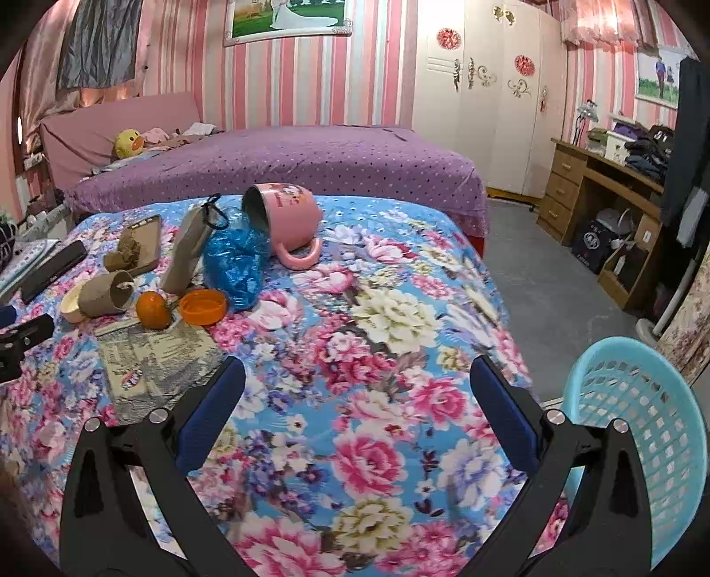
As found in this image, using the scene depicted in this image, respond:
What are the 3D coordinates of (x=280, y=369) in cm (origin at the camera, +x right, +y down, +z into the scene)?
(-4.9, 5.8, 17.2)

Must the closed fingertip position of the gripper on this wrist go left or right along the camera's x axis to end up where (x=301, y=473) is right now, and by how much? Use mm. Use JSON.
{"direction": "left", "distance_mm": 29}

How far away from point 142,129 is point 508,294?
2.73 metres

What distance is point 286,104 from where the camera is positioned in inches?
91.55

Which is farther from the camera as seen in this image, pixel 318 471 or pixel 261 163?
pixel 261 163

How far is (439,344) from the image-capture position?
0.18 meters

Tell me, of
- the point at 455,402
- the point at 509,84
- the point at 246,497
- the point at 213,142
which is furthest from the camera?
the point at 509,84

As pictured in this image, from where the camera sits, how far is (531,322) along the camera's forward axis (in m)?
0.94

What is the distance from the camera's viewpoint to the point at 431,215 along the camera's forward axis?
1.243 feet

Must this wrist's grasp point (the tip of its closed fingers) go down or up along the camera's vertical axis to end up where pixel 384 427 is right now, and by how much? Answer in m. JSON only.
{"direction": "down", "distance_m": 0.045}

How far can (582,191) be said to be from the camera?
132.1cm

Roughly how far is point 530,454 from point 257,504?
0.409 feet

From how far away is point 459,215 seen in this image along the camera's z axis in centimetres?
94.2

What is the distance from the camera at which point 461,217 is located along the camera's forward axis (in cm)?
94.4

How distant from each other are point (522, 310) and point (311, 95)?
2.65 meters

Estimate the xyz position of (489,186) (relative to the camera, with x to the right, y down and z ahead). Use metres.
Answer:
(1.253, -0.891, 2.226)

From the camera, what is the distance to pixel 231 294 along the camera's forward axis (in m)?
0.21

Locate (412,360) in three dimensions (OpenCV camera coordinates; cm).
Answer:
(3.9, 5.2, 17.7)

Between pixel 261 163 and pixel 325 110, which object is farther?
pixel 325 110

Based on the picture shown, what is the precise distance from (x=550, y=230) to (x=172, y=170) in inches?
94.87

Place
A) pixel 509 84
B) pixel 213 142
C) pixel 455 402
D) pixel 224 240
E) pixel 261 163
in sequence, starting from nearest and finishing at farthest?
1. pixel 455 402
2. pixel 224 240
3. pixel 261 163
4. pixel 213 142
5. pixel 509 84

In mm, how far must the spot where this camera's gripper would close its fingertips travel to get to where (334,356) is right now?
55

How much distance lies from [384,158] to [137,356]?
908mm

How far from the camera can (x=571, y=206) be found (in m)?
1.44

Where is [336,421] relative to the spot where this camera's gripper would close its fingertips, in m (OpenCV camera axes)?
(-0.011, 0.042, 0.012)

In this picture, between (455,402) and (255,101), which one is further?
(255,101)

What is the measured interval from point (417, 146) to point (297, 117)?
195.3 cm
